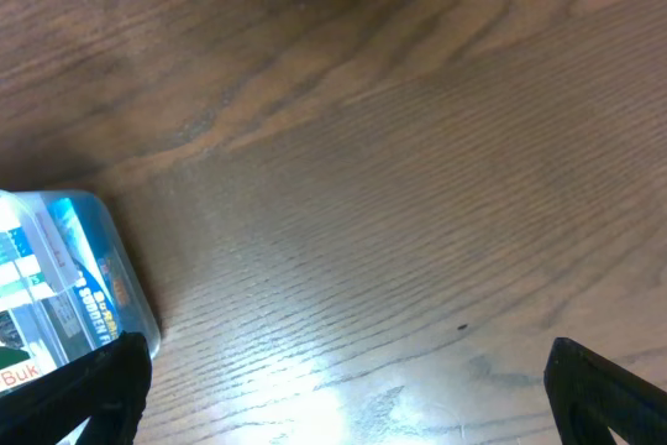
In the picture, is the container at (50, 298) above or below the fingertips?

Above

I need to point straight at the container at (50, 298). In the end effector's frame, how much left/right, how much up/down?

Left 0.147 meters; down 0.045 meters

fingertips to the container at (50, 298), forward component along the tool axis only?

0.090 meters

